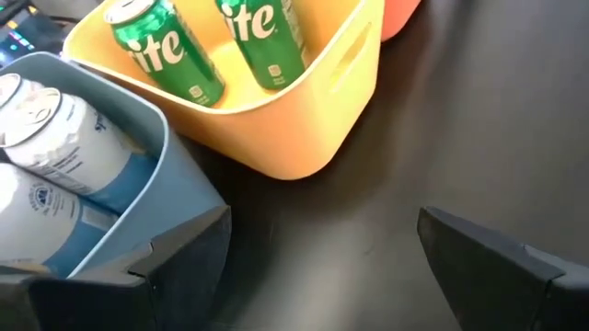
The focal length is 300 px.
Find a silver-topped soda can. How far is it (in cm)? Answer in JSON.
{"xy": [62, 141], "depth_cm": 21.3}
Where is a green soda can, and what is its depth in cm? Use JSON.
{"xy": [260, 19], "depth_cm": 26.9}
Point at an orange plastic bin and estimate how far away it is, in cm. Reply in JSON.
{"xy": [279, 130], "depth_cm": 19.8}
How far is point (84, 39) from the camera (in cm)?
29.3
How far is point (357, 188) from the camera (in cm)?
25.4
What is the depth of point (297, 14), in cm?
31.3
